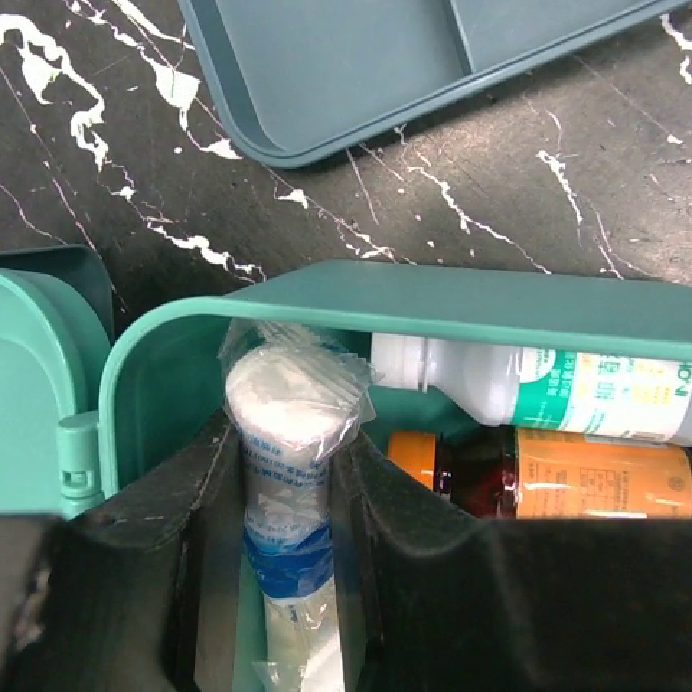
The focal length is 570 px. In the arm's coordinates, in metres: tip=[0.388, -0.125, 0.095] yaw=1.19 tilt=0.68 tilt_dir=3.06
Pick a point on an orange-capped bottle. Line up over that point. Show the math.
Orange-capped bottle: pixel (505, 472)
Where the gripper would land: (288, 421)
Offset right in the image ≈ 0.060 m
Offset up in the image ≈ -0.023 m
Image right, in the arm's axes = (cos(yaw), sin(yaw)) = (cos(1.19), sin(1.19)) = (0.372, 0.928)
Image up, in the arm's axes = (-sin(yaw), cos(yaw)) = (-0.928, 0.372)
Move = offset right × image right + offset up × image up = 0.060 × (0.372, 0.928) + (-0.023) × (-0.928, 0.372) = (0.044, 0.047) m
New position = tip + move = (0.388, -0.125) + (0.044, 0.047) = (0.432, -0.078) m
Distance to move = √(0.044² + 0.047²) = 0.064 m
Lined up before moving (within 0.02 m)? 0.064 ≥ 0.02, so no
